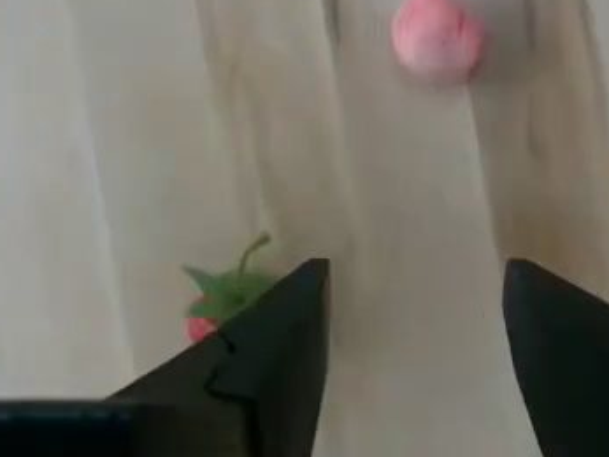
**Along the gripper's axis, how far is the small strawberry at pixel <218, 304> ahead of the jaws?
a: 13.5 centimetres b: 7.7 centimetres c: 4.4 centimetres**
b

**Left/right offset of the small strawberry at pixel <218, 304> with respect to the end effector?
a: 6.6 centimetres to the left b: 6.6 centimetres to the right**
a

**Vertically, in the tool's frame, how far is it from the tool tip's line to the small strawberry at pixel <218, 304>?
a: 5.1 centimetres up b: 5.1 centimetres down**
b

